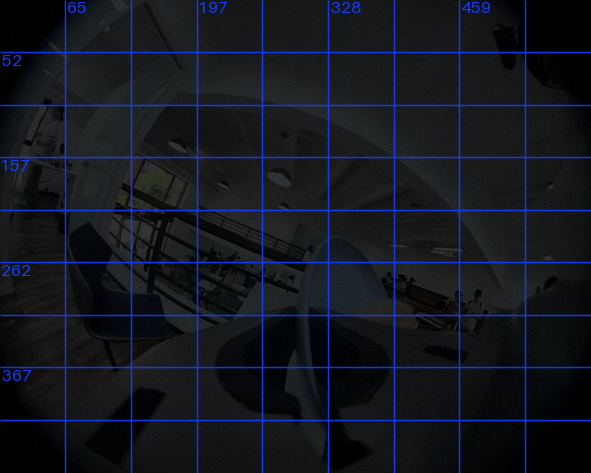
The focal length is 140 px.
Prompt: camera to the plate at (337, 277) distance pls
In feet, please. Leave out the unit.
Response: 0.6

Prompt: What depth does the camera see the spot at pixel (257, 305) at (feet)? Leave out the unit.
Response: 2.0

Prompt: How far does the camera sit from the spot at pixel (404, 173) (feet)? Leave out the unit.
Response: 3.8

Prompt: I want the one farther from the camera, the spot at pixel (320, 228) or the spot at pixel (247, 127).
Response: spot at pixel (320, 228)

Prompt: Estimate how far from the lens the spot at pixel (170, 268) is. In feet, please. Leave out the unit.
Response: 17.4

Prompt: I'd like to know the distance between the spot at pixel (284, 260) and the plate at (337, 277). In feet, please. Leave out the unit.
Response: 2.9

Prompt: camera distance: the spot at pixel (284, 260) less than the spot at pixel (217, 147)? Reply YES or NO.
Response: YES

